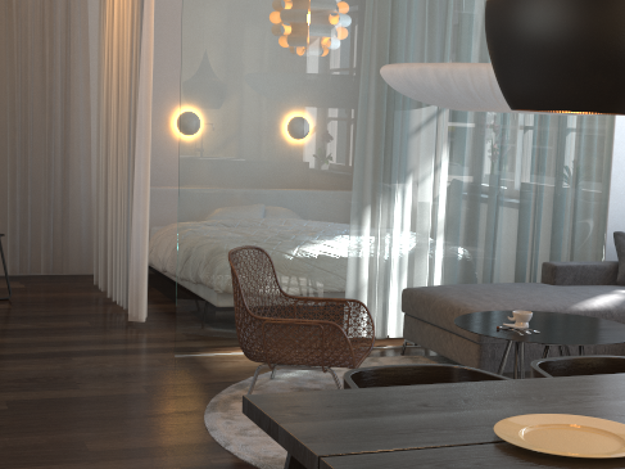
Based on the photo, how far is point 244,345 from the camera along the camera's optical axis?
5662 mm

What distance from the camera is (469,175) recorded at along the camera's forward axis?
6.99 meters

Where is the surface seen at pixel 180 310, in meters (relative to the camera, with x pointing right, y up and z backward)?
(-0.75, -0.43, -6.45)

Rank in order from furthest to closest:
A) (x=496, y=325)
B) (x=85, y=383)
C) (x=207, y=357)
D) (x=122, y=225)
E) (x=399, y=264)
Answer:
(x=122, y=225), (x=399, y=264), (x=207, y=357), (x=85, y=383), (x=496, y=325)

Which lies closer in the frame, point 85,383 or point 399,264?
point 85,383

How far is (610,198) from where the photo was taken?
7.38m

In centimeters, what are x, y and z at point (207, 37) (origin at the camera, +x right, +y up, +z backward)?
(-57, 108, -633)

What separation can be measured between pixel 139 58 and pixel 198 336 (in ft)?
6.14

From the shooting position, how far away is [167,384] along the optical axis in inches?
228

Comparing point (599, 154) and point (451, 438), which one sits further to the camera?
point (599, 154)

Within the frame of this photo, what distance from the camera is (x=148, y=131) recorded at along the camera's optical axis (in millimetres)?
7108

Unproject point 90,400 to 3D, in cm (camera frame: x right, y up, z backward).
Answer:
(-105, -79, -543)

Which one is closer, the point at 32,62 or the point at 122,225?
the point at 122,225

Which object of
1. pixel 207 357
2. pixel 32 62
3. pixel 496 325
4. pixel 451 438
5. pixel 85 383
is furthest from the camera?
pixel 32 62

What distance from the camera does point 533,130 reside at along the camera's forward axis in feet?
23.4

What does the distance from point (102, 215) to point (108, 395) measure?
3046 mm

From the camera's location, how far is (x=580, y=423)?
2.64 m

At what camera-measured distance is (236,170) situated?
6.47 metres

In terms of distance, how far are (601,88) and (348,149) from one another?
14.6ft

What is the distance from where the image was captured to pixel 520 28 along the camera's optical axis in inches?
90.2

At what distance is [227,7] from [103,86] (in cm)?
228

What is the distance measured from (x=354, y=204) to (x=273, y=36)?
1.08 m

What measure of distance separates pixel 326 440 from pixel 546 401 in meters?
0.71
